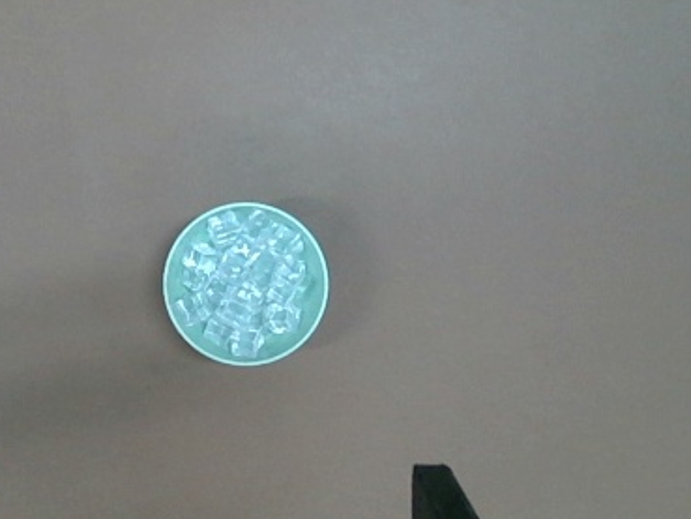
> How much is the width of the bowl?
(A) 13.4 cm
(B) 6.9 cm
A
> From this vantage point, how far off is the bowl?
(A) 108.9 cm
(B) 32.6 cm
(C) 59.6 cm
C
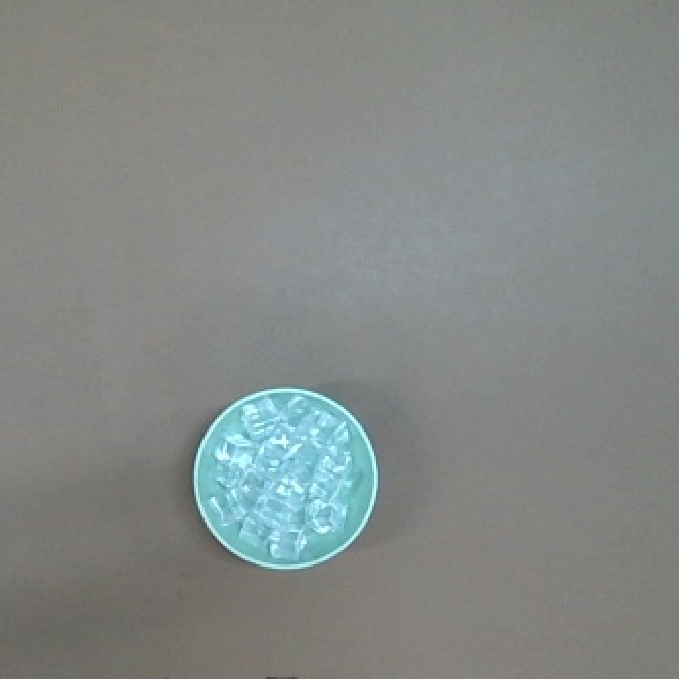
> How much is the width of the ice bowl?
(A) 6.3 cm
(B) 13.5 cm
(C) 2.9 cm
B
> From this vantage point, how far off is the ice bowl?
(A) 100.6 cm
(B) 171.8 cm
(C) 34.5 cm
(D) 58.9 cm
D
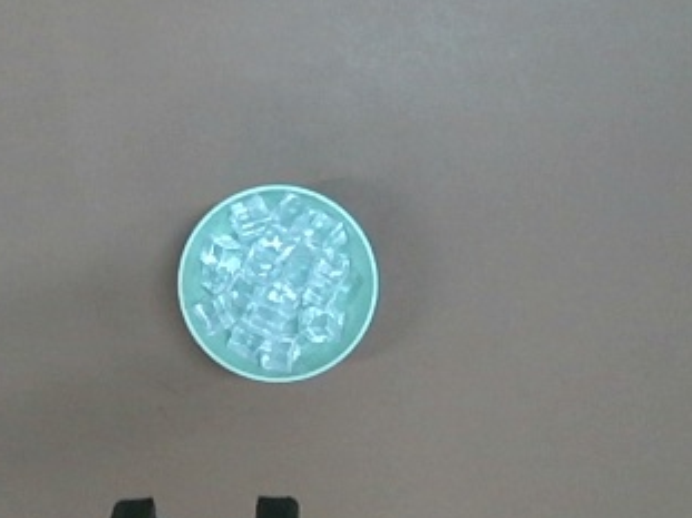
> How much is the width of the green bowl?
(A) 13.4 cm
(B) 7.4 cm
A
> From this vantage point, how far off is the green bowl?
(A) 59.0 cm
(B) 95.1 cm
A
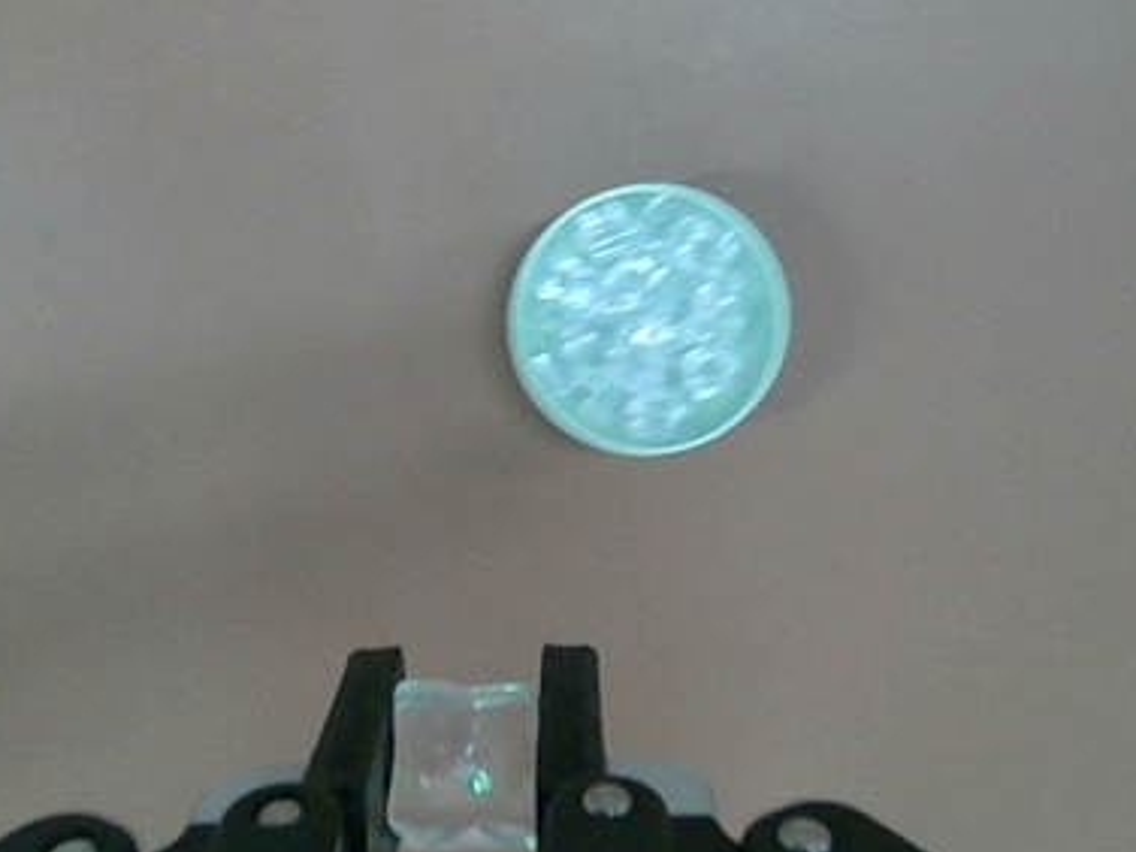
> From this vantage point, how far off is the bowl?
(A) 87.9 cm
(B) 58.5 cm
B
